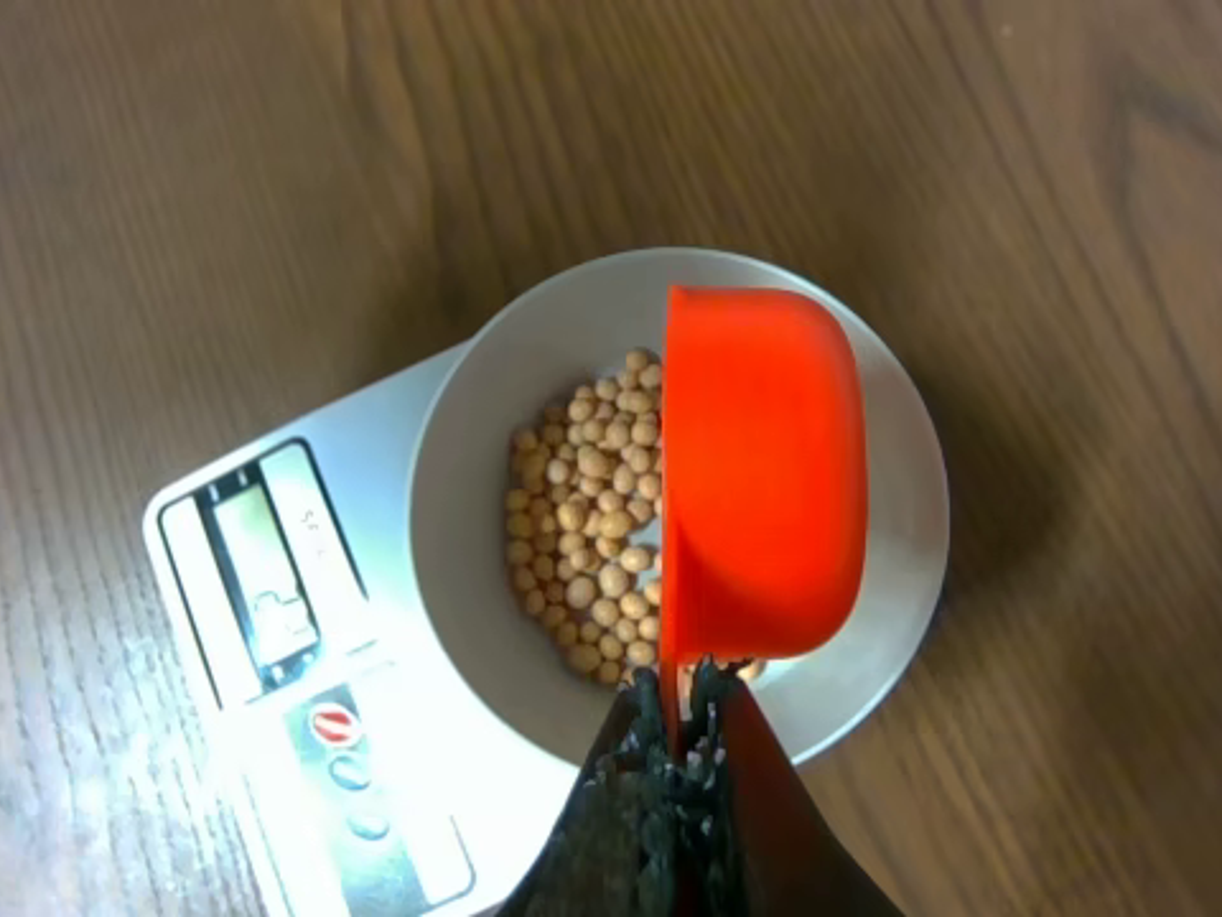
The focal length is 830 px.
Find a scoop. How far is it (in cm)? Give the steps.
Location: (759, 390)
Endpoints: (762, 656), (766, 292)
Size in the image = √((766 − 762)² + (656 − 292)²) = 364 px
Physical size ≈ 5.5 cm
Depth = focal length × physical size ÷ size in the image = 830 × 5.5 ÷ 364 = 12.5 cm
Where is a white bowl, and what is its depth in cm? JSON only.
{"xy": [591, 314], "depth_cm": 20.5}
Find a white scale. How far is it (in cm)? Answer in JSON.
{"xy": [393, 793], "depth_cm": 23.3}
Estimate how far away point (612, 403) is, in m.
0.226
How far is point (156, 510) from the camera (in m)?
0.256
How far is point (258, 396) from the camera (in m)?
0.278
